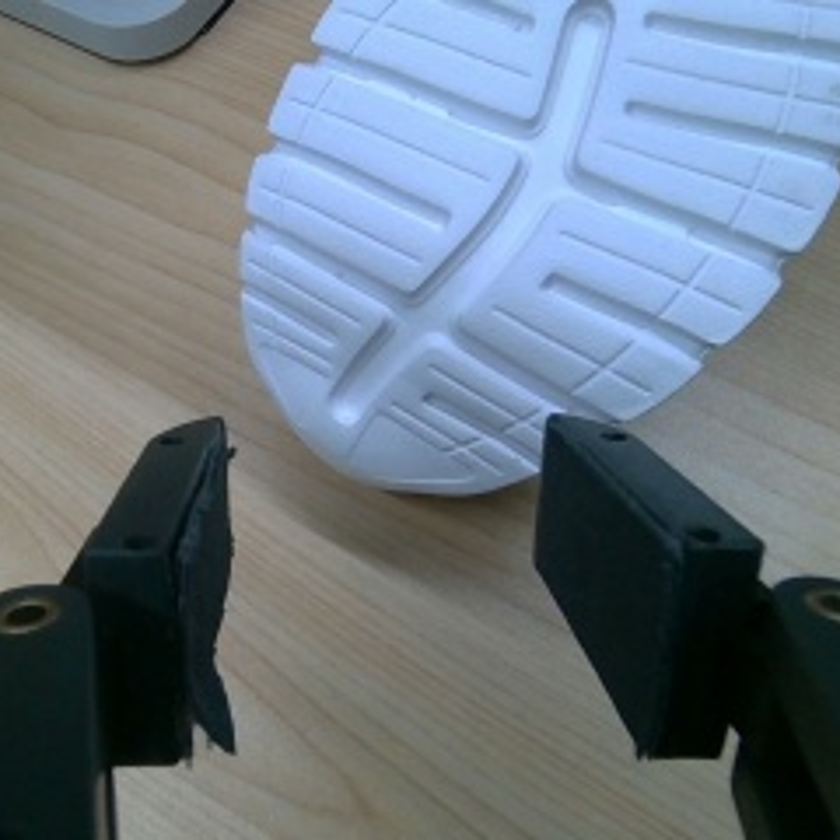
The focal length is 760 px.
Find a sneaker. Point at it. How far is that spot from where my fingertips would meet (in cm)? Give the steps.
Where the fingertips would meet: at (380, 463), depth ≈ 11.2 cm
Sneaker: at (547, 180), depth ≈ 13.7 cm
Forward = object depth − fingertip depth = 13.7 − 11.2 = 2.5 cm
Right of the fingertips ≈ 3.2 cm
Down from the fingertips ≈ -5.0 cm
Straight-line distance = √(forward² + right² + down²) = √(2.5² + 3.2² + (-5.0)²) = 6.4 cm
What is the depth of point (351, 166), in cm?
14.5
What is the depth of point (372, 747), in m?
0.16
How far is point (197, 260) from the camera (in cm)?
20.7
